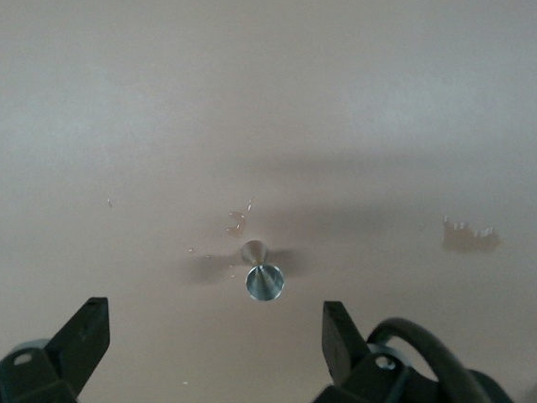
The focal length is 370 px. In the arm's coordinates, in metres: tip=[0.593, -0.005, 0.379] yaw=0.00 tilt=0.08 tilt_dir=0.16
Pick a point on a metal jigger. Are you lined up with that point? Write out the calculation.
Metal jigger: pixel (264, 278)
Going straight down, the gripper lands at: (212, 202)
Error right in the picture ≈ 0.064 m
Error up in the picture ≈ -0.086 m
Picture right, in the arm's axes = (cos(yaw), sin(yaw)) = (cos(0.00), sin(0.00)) = (1.000, 0.000)
Picture up, in the arm's axes = (-sin(yaw), cos(yaw)) = (0.000, 1.000)
Move = error right × picture right + error up × picture up = 0.064 × (1.000, 0.000) + (-0.086) × (0.000, 1.000) = (0.064, -0.086) m
New position = tip + move = (0.593, -0.005) + (0.064, -0.086) = (0.657, -0.091) m
Length of the move = √(0.064² + (-0.086)²) = 0.107 m
Lined up (within 0.02 m)? 0.107 ≥ 0.02, so no
